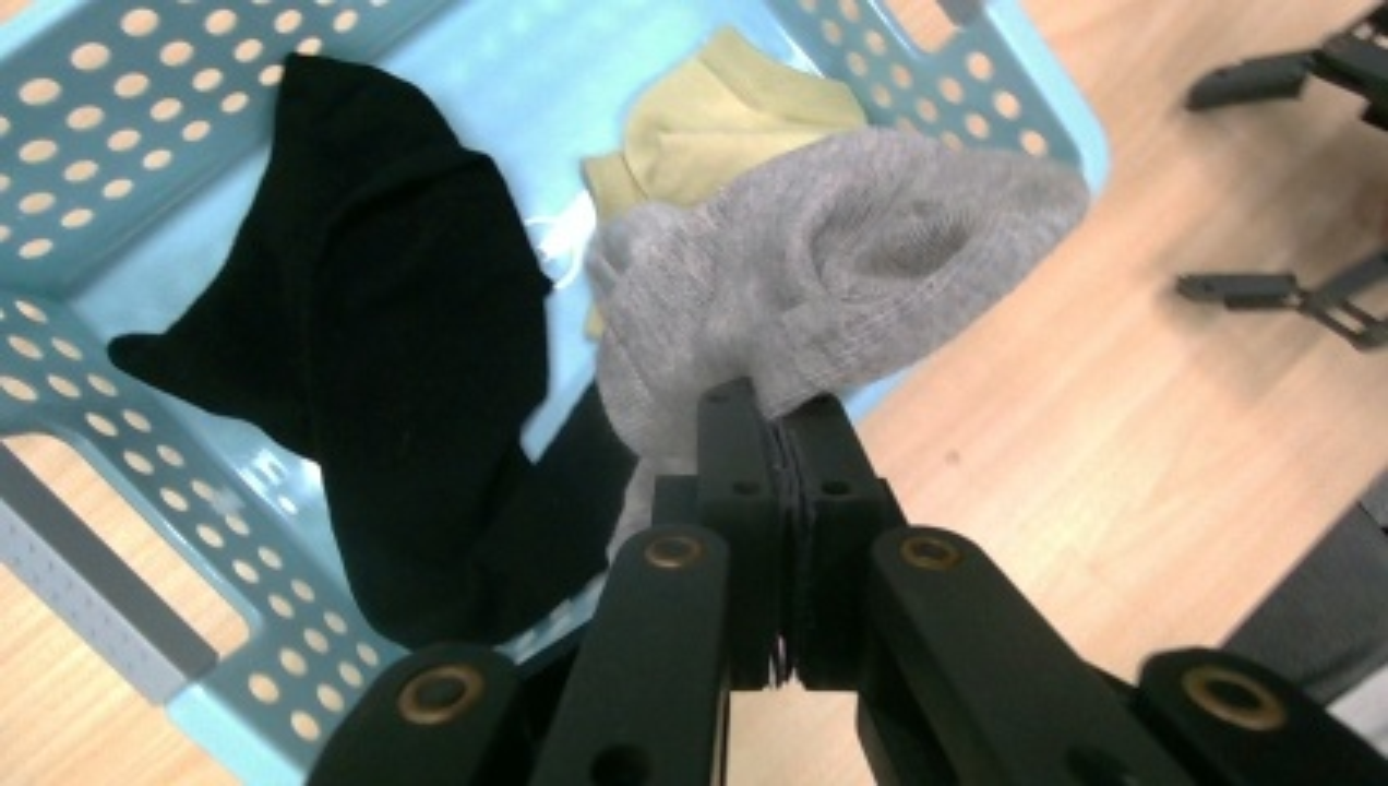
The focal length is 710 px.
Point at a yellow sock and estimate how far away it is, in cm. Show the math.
Location: (721, 126)
Edge pixels: (587, 171), (801, 72)
Size in the image = sqrt((801 - 587)^2 + (171 - 72)^2) = 236 px
Physical size: about 9.0 cm
Depth = focal length * physical size / size in the image = 710 * 9.0 / 236 = 27.1 cm
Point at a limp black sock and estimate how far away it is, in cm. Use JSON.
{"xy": [394, 378], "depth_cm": 24.3}
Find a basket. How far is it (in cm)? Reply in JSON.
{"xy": [99, 112], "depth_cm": 20.0}
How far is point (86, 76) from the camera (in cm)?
18.9
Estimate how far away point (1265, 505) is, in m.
0.320
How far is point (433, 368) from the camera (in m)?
0.246
